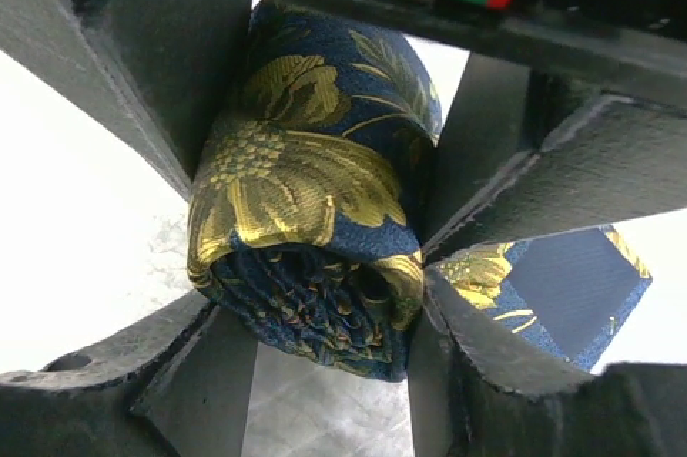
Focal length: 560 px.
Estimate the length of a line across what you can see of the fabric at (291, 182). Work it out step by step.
Actual size ≈ 3.8 cm
Edges: (201, 161), (420, 213)
Size in pixels = sqrt((420 - 201)^2 + (213 - 161)^2) = 225 px
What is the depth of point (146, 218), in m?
0.15
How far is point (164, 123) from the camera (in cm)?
8.2
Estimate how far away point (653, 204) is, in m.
0.06
